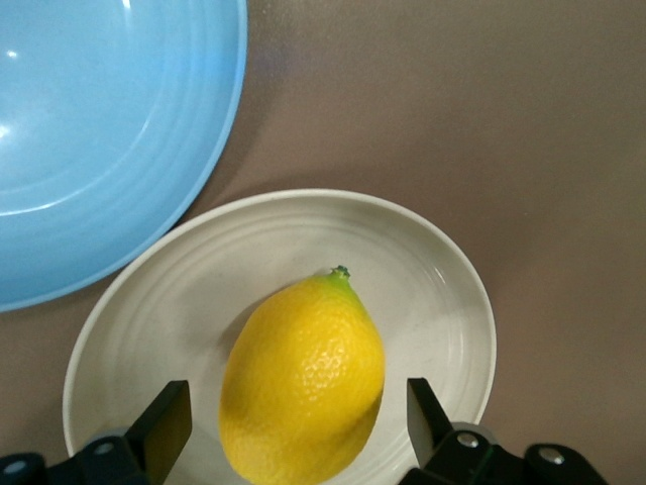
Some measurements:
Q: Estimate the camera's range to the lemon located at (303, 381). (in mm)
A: approximately 131 mm
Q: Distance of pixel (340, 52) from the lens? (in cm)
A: approximately 16.0 cm
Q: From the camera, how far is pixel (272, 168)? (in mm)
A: approximately 167 mm
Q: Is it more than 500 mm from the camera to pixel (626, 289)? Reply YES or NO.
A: NO
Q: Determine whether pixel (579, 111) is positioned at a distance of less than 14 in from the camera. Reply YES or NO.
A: YES
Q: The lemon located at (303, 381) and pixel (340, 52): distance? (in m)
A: approximately 0.129 m
